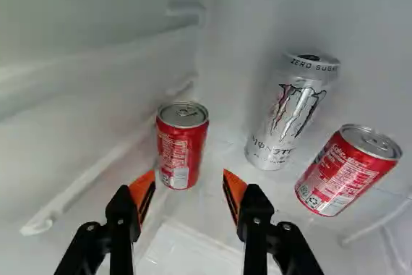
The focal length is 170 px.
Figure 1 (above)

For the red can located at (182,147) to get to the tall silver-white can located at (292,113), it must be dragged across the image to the right.
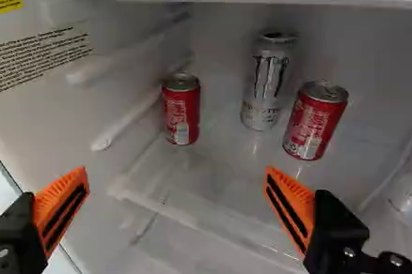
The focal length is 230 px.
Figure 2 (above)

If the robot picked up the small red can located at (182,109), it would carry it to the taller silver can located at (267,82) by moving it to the right in the frame.
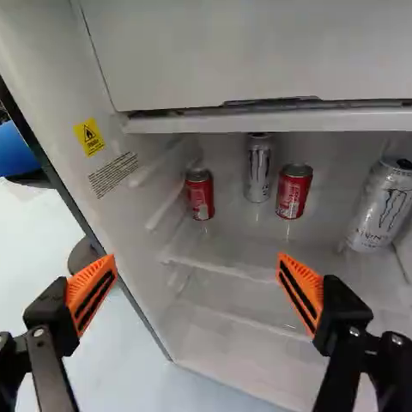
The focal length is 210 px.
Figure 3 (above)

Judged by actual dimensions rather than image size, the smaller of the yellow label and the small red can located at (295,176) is the yellow label.
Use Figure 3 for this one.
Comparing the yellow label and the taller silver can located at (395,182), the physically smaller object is the yellow label.
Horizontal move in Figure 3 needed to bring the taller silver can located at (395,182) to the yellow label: left.
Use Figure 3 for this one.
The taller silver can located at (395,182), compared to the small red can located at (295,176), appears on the right side in the image.
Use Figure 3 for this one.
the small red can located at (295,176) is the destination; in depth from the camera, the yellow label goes farther
